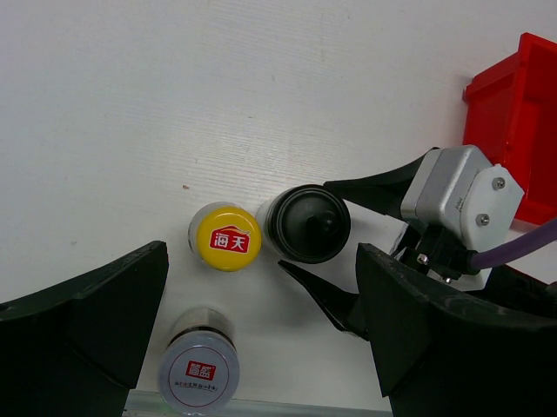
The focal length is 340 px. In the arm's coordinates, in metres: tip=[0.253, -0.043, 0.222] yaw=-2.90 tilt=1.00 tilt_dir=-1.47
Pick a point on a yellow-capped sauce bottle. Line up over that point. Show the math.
Yellow-capped sauce bottle: pixel (223, 232)
Where the gripper would land: (252, 249)
Gap right in the picture ≈ -0.014 m
Gap up in the picture ≈ 0.009 m
Picture right, in the arm's axes = (cos(yaw), sin(yaw)) = (cos(-2.90), sin(-2.90)) = (-0.971, -0.239)
Picture up, in the arm's axes = (-sin(yaw), cos(yaw)) = (0.239, -0.971)
Move = gap right · picture right + gap up · picture up = -0.014 · (-0.971, -0.239) + 0.009 · (0.239, -0.971) = (0.016, -0.005) m
Target = tip + move = (0.253, -0.043) + (0.016, -0.005) = (0.269, -0.048) m
Distance to move = √(0.016² + (-0.005)²) = 0.017 m
Lined up already (within 0.02 m)? 0.017 < 0.02, so yes
